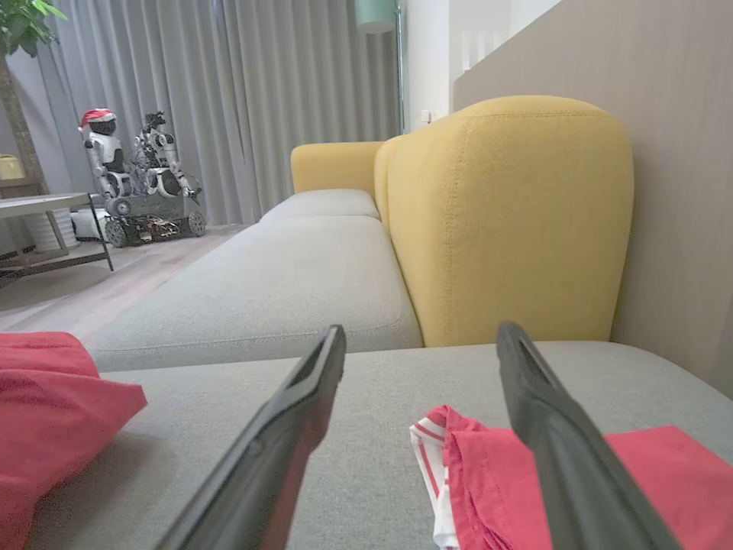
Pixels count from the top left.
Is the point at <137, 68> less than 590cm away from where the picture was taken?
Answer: Yes.
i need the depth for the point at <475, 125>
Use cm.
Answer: It's 51cm away.
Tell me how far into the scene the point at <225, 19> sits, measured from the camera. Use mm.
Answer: The depth is 3390mm.
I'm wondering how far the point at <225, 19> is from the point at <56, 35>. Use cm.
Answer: Somewhere around 136cm.
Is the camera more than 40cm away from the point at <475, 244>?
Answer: Yes.
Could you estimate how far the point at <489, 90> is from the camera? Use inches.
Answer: That's 48in.
